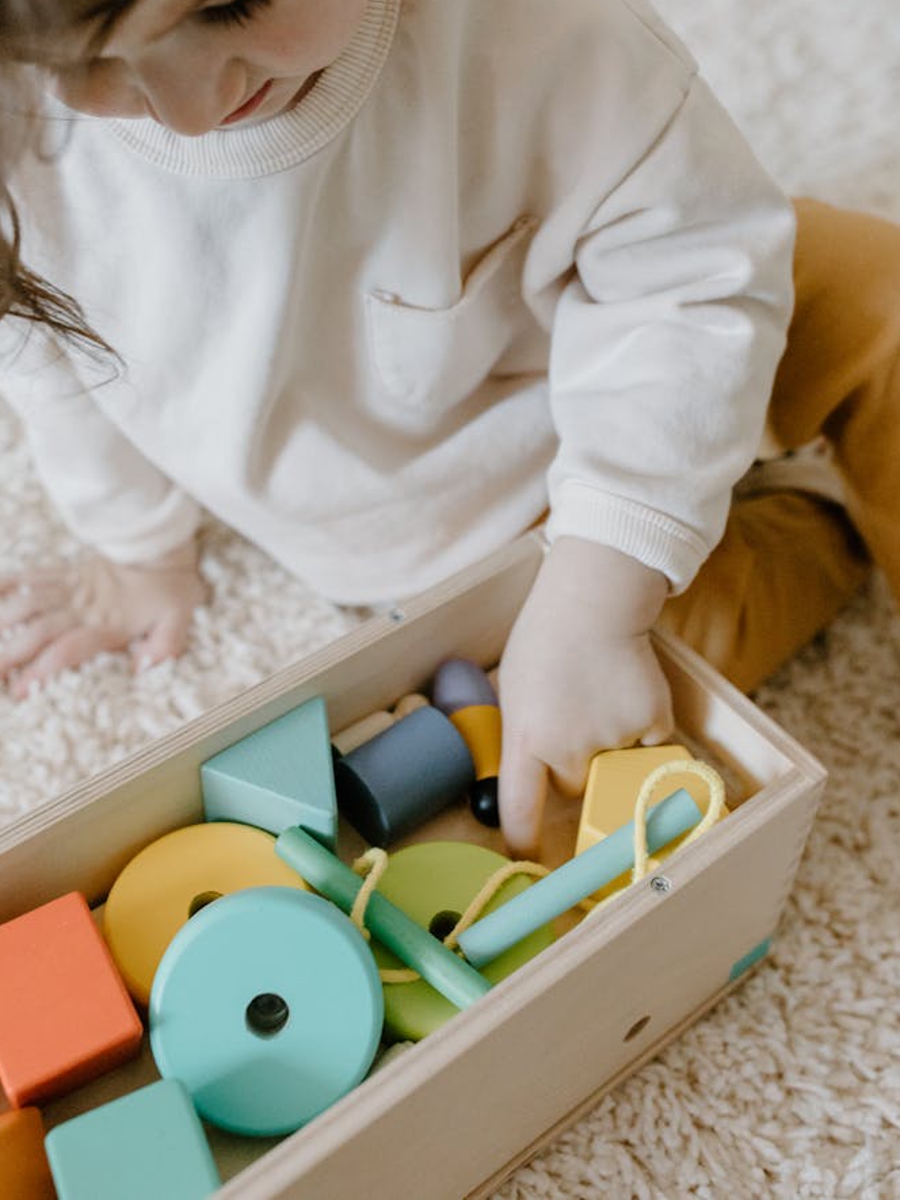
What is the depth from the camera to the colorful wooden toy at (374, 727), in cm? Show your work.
Opposite edges: (335, 748), (422, 695)
True size parallel to the image plane ~ 4.9 cm
Apparent size = sqrt((422 - 335)**2 + (748 - 695)**2) = 102 px
Focal length ~ 1440 px
Depth = focal length * true size / apparent size = 1440 * 4.9 / 102 = 69.2 cm
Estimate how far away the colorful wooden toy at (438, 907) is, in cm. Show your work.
Opposite edges: (419, 842), (418, 1041)
True size parallel to the image plane ~ 8.8 cm
Apparent size = sqrt((419 - 418)**2 + (1041 - 842)**2) = 199 px
Depth = focal length * true size / apparent size = 1440 * 8.8 / 199 = 63.7 cm
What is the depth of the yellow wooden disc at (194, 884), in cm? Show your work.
Opposite edges: (113, 959), (272, 838)
True size parallel to the image plane ~ 8.6 cm
Apparent size = sqrt((272 - 113)**2 + (959 - 838)**2) = 200 px
Depth = focal length * true size / apparent size = 1440 * 8.6 / 200 = 61.9 cm
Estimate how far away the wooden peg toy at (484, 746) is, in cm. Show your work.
Opposite edges: (441, 665), (498, 826)
True size parallel to the image plane ~ 8.2 cm
Apparent size = sqrt((498 - 441)**2 + (826 - 665)**2) = 171 px
Depth = focal length * true size / apparent size = 1440 * 8.2 / 171 = 69.1 cm
